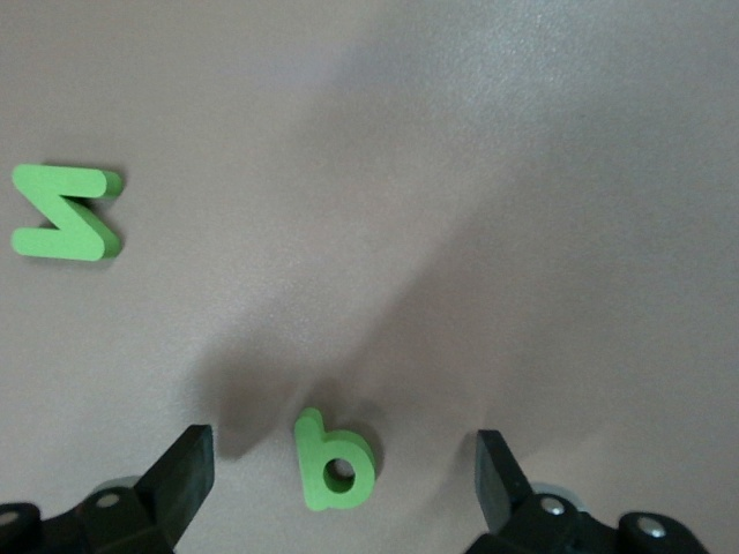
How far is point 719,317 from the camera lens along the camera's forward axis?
0.14m

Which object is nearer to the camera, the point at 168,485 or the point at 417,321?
the point at 168,485

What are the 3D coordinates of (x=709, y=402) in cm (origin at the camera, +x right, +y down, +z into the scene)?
(11.0, 3.9, 14.5)

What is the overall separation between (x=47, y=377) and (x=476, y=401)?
150mm

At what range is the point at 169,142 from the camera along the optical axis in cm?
14.8

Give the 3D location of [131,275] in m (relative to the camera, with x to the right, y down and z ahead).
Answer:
(-0.083, -0.002, 0.152)

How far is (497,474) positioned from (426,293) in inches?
2.27

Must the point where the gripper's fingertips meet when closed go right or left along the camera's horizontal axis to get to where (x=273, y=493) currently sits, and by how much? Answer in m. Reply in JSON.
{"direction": "left", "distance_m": 0.025}

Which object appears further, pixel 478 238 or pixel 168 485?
pixel 478 238

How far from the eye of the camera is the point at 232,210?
0.15 meters

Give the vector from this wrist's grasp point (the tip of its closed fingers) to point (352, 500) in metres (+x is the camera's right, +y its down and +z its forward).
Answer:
(0.004, 0.009, -0.019)

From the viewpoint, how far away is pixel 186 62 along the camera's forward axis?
146 millimetres

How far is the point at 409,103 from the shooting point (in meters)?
0.14

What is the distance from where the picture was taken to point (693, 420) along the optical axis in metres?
0.14

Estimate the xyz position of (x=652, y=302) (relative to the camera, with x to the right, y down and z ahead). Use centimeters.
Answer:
(9.0, 0.7, 14.3)

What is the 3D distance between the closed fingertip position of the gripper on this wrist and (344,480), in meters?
0.01

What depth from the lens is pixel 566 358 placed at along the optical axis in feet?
0.48

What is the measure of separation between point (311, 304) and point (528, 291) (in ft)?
0.23

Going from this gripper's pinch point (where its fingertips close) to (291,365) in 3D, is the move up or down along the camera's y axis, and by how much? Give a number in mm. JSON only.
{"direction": "up", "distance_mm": 34}

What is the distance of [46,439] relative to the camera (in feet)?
0.52

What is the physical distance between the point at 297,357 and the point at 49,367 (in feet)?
0.29

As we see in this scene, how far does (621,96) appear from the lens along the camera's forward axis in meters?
0.14

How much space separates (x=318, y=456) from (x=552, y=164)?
0.12 m

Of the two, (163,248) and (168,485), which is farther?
(163,248)
